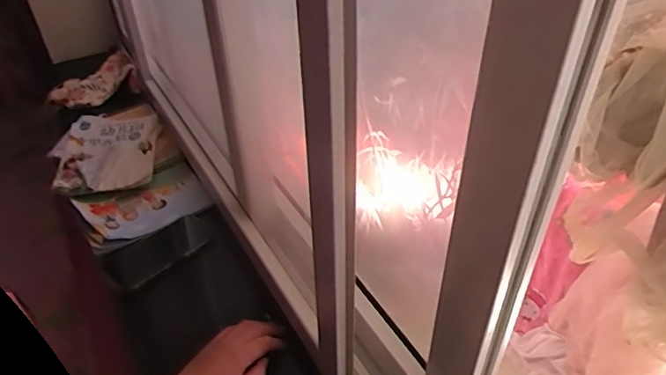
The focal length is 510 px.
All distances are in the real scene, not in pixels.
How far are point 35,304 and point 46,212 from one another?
23.4 cm

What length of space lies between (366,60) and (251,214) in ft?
1.223

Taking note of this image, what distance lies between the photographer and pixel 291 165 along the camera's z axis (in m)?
0.723

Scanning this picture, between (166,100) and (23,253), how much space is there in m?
0.579

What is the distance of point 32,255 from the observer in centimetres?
126.2

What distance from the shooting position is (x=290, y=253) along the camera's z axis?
778mm

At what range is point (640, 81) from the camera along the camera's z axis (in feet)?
1.590

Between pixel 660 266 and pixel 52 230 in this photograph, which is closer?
pixel 660 266

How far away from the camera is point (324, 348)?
568mm

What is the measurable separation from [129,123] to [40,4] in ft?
1.593

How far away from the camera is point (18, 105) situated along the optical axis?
1.611m

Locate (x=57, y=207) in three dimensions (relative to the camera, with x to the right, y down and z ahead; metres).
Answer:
(-0.712, 0.051, 1.314)

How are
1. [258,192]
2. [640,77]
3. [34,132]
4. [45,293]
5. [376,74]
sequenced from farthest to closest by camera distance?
[34,132] > [45,293] > [258,192] > [640,77] > [376,74]

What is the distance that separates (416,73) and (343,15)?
0.091m

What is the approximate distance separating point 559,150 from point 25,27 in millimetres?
1659

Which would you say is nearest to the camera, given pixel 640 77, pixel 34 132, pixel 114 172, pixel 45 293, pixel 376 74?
pixel 376 74

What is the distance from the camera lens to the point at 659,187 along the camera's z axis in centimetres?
50.7

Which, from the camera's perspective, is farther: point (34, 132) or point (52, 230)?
point (34, 132)

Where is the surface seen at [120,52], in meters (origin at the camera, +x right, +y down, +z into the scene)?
(-0.510, -0.324, 1.218)

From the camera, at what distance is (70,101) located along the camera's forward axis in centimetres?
113.4

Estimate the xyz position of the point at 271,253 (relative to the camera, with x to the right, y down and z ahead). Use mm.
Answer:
(-94, 102, 782)

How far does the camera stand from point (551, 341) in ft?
2.981

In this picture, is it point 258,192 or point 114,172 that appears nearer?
point 258,192
